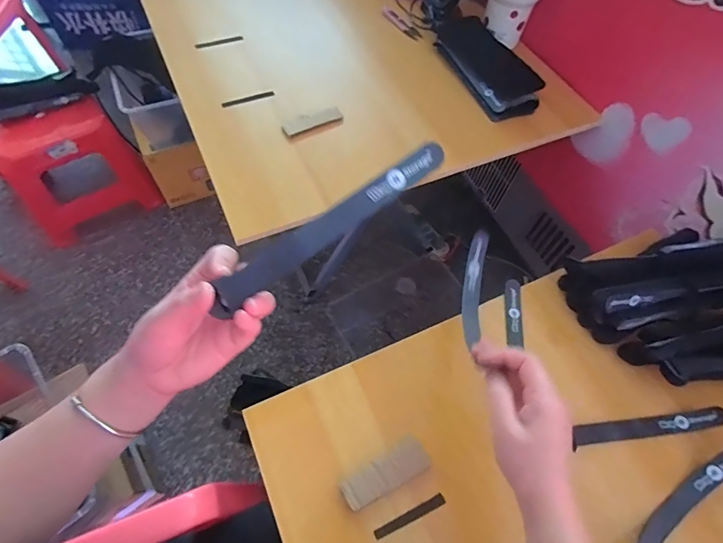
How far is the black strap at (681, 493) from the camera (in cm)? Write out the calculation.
Opposite edges: (722, 457), (637, 542)
Actual span ≈ 11.5 cm
Span in pixels = sqrt((722 - 637)^2 + (542 - 457)^2) = 120 px
Focal length ≈ 400 px
Depth = focal length * actual span / span in pixels = 400 * 11.5 / 120 = 38.3 cm
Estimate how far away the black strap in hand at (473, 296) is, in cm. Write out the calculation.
Opposite edges: (480, 229), (469, 350)
Actual span ≈ 13.2 cm
Span in pixels = sqrt((480 - 469)^2 + (350 - 229)^2) = 121 px
Depth = focal length * actual span / span in pixels = 400 * 13.2 / 121 = 43.6 cm
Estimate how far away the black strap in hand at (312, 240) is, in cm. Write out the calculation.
Opposite edges: (209, 312), (441, 148)
Actual span ≈ 20.3 cm
Span in pixels = sqrt((441 - 209)^2 + (312 - 148)^2) = 284 px
Depth = focal length * actual span / span in pixels = 400 * 20.3 / 284 = 28.6 cm
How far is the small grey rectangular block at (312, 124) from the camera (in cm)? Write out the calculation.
Opposite edges: (282, 131), (340, 111)
Actual span ≈ 8.8 cm
Span in pixels = sqrt((340 - 282)^2 + (131 - 111)^2) = 61 px
Depth = focal length * actual span / span in pixels = 400 * 8.8 / 61 = 57.7 cm
